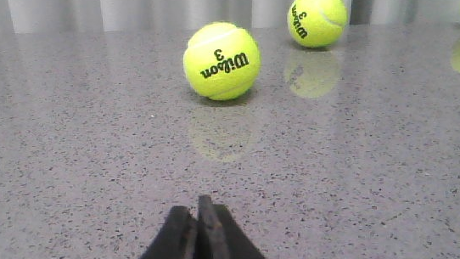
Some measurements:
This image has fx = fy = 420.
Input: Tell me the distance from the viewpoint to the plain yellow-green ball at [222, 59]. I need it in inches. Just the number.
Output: 13.4
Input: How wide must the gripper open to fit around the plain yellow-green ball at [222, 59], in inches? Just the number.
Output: 2.6
